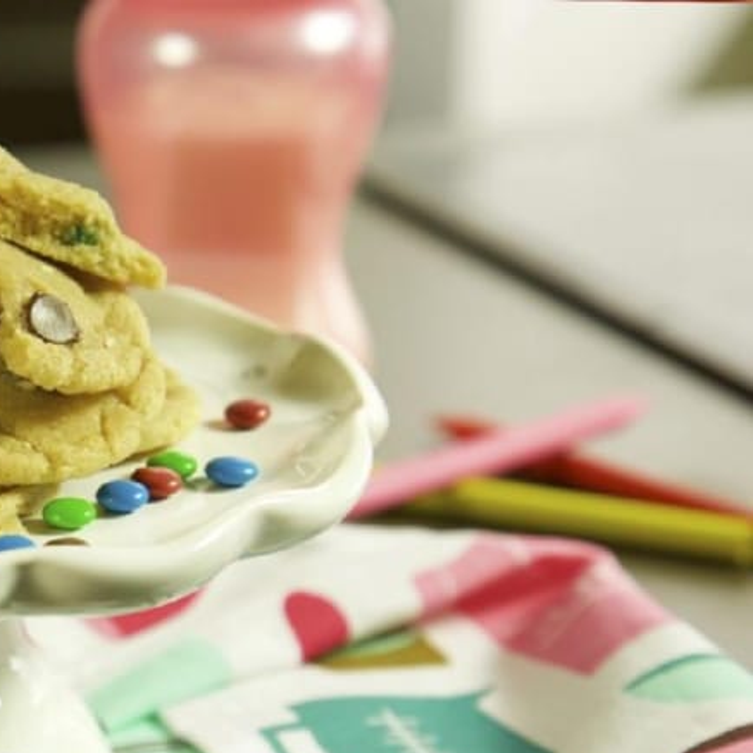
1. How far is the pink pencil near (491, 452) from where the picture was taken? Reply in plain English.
The pink pencil near (491, 452) has a depth from the camera of 1090 mm.
